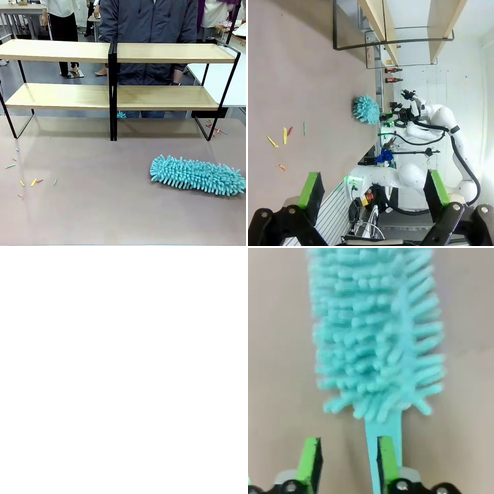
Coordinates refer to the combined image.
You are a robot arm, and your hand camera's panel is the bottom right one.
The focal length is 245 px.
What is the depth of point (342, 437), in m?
0.244
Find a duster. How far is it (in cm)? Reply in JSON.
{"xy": [375, 322], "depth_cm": 21.1}
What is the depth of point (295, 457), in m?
0.257
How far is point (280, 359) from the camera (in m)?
0.259
